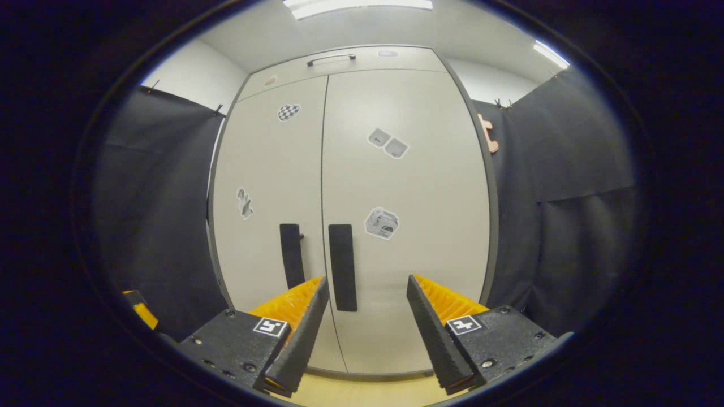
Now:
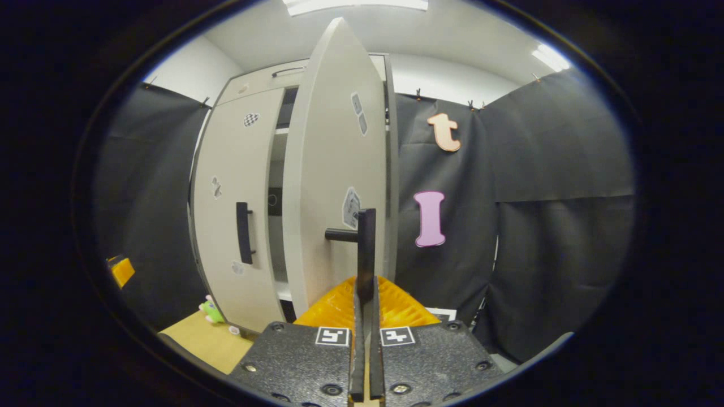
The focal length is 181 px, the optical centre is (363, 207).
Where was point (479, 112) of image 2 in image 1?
[508, 111]
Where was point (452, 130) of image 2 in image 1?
[488, 130]
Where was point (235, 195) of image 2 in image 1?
[276, 214]
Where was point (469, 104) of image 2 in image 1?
[497, 103]
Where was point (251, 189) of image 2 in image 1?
[301, 202]
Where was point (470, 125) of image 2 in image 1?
[503, 125]
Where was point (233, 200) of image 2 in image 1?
[275, 222]
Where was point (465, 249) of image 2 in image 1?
[511, 252]
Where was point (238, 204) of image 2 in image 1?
[284, 227]
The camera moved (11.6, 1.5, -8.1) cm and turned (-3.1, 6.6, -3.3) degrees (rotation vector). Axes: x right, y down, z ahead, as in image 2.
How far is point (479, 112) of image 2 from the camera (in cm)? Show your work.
Match in image 1: (508, 111)
Lens distortion: too large to triangulate
Estimated depth ≈ 85.3 cm
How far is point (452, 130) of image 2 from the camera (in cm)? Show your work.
Match in image 1: (488, 130)
Lens distortion: too large to triangulate
Estimated depth ≈ 87.3 cm
